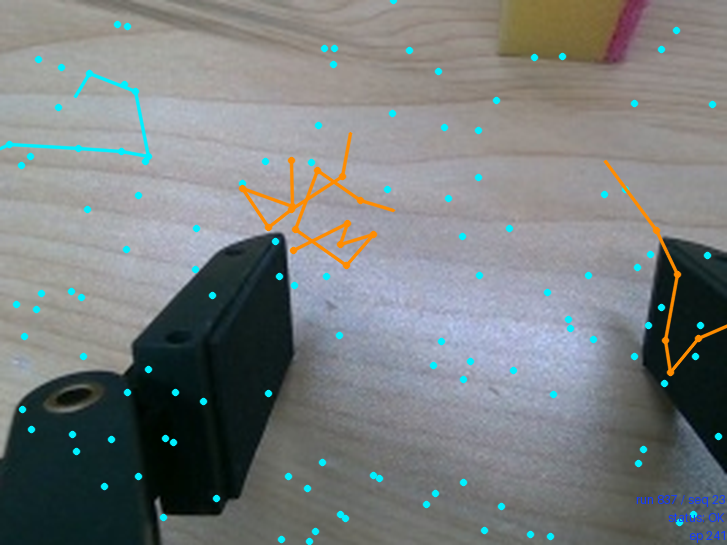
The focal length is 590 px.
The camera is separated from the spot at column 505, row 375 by 10.5 cm.
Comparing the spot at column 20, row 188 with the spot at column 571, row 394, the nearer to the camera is the spot at column 571, row 394.
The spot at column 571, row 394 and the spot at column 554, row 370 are 0.5 cm apart.
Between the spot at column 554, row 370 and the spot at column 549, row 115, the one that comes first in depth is the spot at column 554, row 370.
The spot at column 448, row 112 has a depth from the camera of 13.2 cm.
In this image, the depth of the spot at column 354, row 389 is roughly 10.6 cm.
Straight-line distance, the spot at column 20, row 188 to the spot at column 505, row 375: 10.8 cm.
